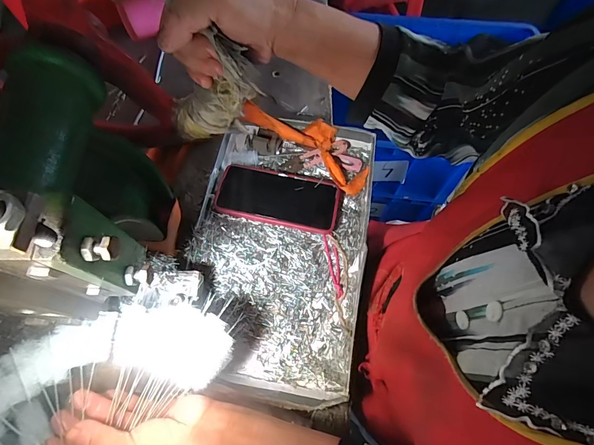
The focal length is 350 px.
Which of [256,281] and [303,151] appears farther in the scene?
[303,151]

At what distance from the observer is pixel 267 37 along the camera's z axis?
27.0 cm

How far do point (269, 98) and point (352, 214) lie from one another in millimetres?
240

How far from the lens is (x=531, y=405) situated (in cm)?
16.3

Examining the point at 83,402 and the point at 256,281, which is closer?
the point at 83,402

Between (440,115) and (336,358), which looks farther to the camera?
(336,358)

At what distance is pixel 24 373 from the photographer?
0.281 meters

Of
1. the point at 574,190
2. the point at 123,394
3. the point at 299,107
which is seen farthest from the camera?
the point at 299,107

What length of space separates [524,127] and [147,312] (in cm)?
34.2

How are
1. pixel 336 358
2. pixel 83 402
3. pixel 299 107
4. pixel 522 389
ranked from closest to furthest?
pixel 522 389, pixel 83 402, pixel 336 358, pixel 299 107

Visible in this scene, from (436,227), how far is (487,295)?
11.3 cm

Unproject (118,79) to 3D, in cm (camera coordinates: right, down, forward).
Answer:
(-16.2, -12.9, 31.4)

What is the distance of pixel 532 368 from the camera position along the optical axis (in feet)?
0.547

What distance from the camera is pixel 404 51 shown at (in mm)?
311

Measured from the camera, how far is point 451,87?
1.045 ft

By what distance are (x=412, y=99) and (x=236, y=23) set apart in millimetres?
176

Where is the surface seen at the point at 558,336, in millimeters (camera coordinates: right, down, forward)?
(124, 54, 164)

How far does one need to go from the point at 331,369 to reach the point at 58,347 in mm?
273

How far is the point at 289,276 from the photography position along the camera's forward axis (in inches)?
17.15

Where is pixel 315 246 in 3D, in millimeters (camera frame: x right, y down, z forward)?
(25, 32, 456)

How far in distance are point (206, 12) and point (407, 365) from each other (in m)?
0.307

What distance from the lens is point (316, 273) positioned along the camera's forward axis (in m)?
0.441

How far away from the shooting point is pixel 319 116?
0.549 meters
